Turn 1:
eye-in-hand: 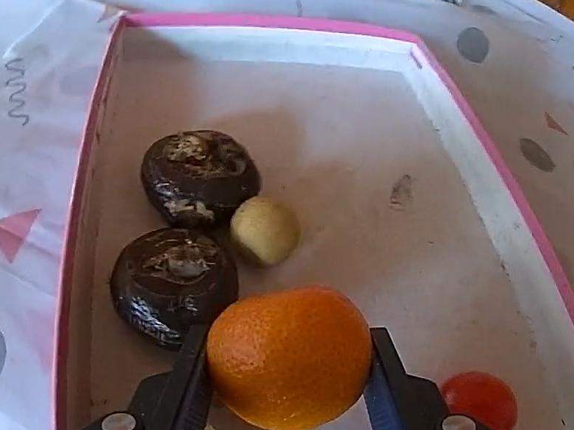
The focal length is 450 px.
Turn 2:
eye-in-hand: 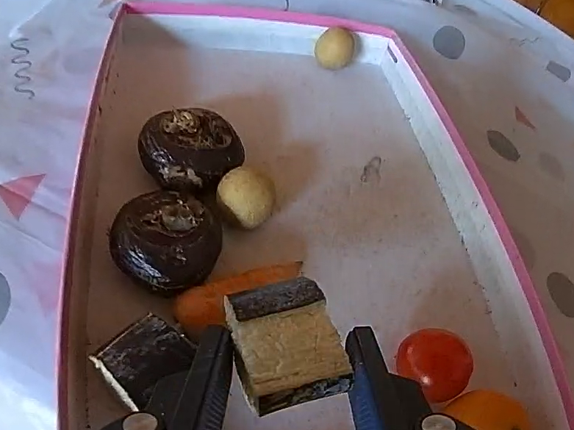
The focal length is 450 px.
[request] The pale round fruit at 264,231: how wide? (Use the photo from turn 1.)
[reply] around 1.0 inches
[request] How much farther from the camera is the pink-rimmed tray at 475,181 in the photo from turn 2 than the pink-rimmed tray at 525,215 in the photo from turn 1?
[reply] 1.3 inches
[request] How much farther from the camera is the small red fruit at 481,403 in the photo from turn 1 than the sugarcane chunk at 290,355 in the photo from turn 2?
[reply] 1.3 inches
